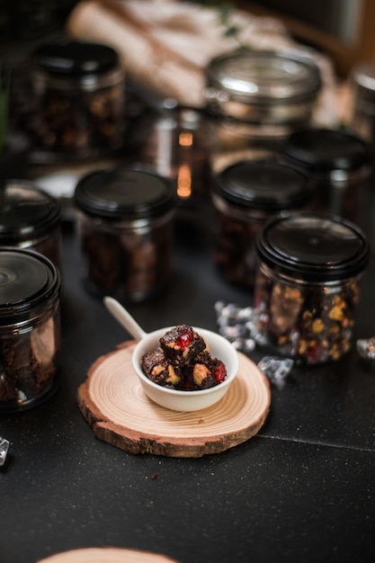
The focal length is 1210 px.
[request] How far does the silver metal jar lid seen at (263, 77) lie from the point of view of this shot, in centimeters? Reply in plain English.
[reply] The range from the camera to the silver metal jar lid seen at (263, 77) is 122.3 centimeters.
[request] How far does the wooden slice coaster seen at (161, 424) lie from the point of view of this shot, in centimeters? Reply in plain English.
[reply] The range from the camera to the wooden slice coaster seen at (161, 424) is 92.1 centimeters.
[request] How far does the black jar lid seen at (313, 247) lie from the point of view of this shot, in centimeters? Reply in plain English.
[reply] The range from the camera to the black jar lid seen at (313, 247) is 99.0 centimeters.
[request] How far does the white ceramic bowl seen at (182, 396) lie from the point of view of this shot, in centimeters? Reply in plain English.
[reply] The range from the camera to the white ceramic bowl seen at (182, 396) is 91.2 centimeters.
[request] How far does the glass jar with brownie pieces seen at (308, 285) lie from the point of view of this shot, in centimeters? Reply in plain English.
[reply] The range from the camera to the glass jar with brownie pieces seen at (308, 285) is 96.4 centimeters.
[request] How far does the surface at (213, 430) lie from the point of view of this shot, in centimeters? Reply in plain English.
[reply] The range from the camera to the surface at (213, 430) is 91.7 centimeters.
